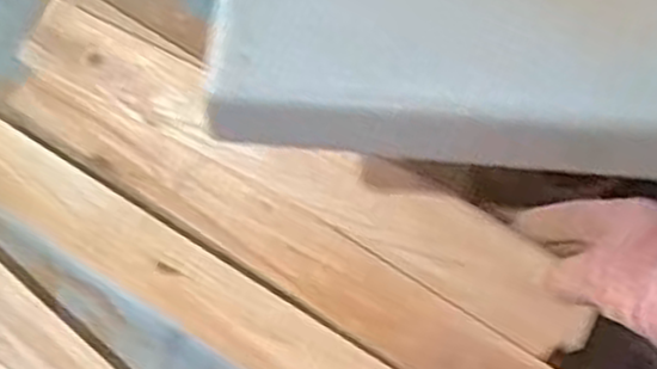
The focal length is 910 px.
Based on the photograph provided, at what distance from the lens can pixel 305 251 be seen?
0.69m

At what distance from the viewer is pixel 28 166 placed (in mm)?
706

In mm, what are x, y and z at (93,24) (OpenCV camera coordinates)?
(-189, -129, 730)

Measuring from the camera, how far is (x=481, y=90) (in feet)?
1.57

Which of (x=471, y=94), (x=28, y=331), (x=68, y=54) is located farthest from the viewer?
(x=68, y=54)

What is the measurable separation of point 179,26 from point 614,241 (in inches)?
15.70

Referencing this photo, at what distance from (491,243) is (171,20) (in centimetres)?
33.4

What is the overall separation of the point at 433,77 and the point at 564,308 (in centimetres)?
24.3

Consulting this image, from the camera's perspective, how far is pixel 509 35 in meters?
0.50

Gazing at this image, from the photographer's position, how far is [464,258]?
2.165ft

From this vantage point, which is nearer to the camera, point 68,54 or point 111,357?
point 111,357

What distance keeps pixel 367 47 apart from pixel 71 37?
1.082 feet

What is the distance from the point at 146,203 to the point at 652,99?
379 millimetres

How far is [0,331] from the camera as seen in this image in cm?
65.1

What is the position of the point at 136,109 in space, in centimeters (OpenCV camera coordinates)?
(-14.9, -5.9, 70.4)

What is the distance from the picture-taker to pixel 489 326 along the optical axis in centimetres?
67.0

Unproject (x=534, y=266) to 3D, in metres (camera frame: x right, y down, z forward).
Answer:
(0.144, 0.058, 0.651)

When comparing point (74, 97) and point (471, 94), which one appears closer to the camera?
point (471, 94)

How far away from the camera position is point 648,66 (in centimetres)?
49.2

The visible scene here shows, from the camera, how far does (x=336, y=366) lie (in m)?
0.66

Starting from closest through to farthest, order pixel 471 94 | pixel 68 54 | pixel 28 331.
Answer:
pixel 471 94
pixel 28 331
pixel 68 54

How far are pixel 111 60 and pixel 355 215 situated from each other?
230 mm
